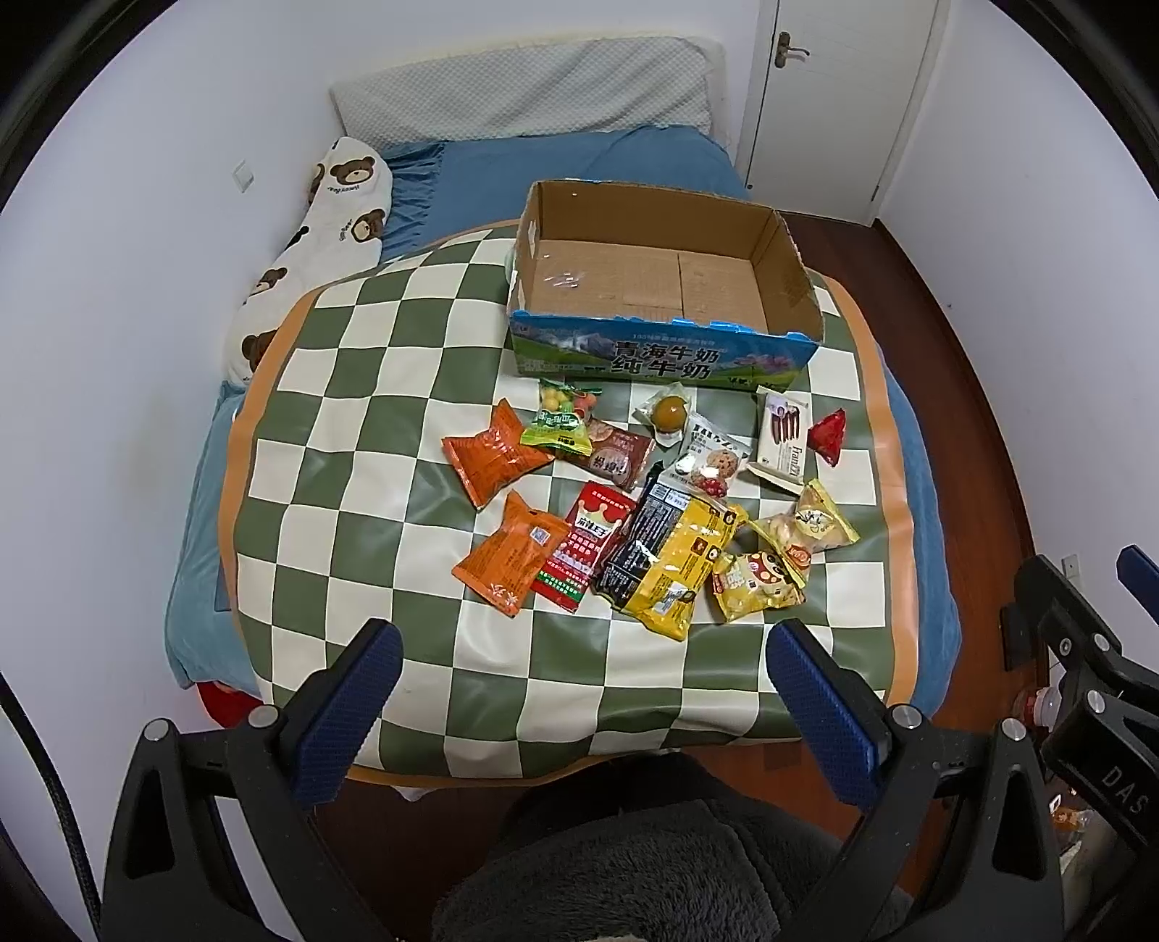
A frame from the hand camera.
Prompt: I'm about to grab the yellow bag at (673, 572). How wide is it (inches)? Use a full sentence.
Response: Width-wise, the yellow bag at (673, 572) comes in at 3.6 inches.

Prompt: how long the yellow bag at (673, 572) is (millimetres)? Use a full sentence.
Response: The longest measurement of the yellow bag at (673, 572) is around 144 millimetres.

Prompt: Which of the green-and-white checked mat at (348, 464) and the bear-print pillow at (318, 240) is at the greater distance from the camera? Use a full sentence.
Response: Of the green-and-white checked mat at (348, 464) and the bear-print pillow at (318, 240), the more distant from the viewpoint is the bear-print pillow.

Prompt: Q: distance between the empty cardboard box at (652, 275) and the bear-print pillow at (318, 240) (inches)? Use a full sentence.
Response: The straight-line distance between the empty cardboard box at (652, 275) and the bear-print pillow at (318, 240) is 43.6 inches.

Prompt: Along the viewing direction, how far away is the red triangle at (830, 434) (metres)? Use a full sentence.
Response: Measured from the camera, the red triangle at (830, 434) is 0.466 metres away.

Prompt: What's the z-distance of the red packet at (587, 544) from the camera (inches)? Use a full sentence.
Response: In camera coordinates, the red packet at (587, 544) has a depth of 17.5 inches.

